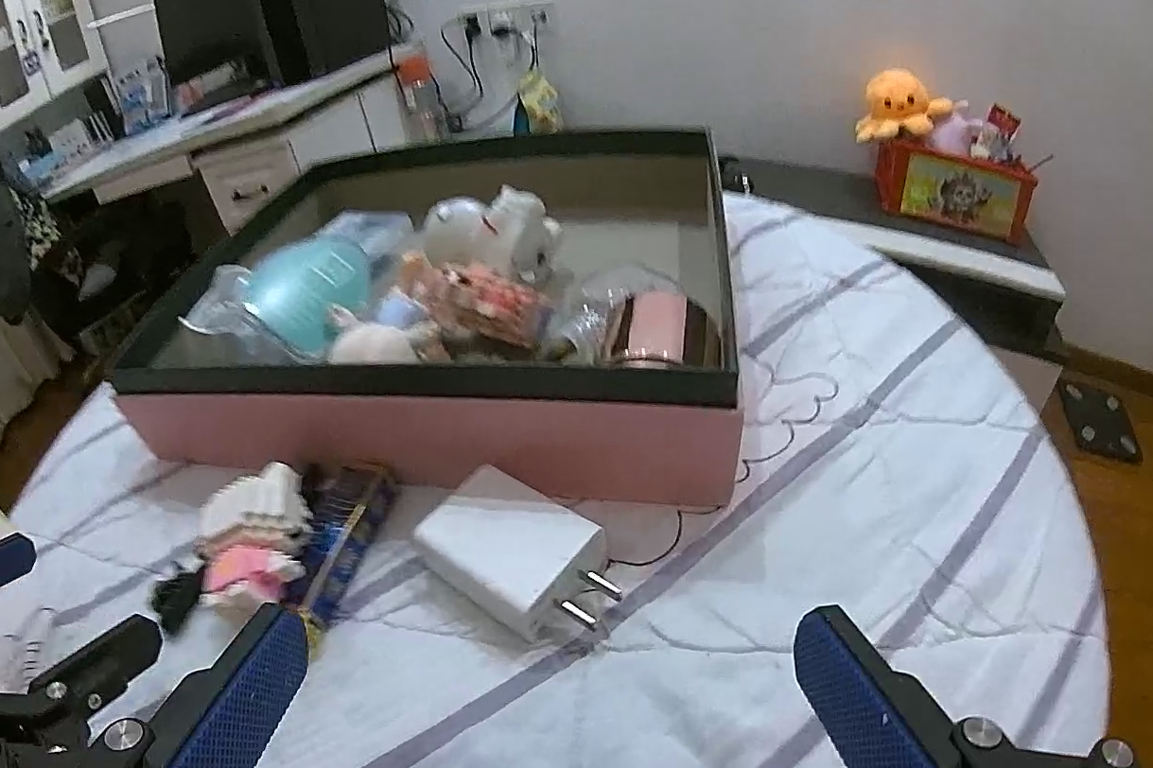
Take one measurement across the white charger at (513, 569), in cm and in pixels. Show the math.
Actual size ≈ 4.0 cm
Opposite edges: (484, 608), (561, 505)
Size in pixels = √((561 − 484)² + (608 − 505)²) = 129 px
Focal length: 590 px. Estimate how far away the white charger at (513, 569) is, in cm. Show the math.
Depth = focal length × actual size / size in pixels = 590 × 4.0 / 129 = 18.3 cm
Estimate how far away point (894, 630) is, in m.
0.152
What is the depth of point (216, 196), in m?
1.064
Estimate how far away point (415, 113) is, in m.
1.224
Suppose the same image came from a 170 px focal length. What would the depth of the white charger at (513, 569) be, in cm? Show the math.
Depth = focal length × actual size / size in pixels = 170 × 4.0 / 129 = 5.3 cm
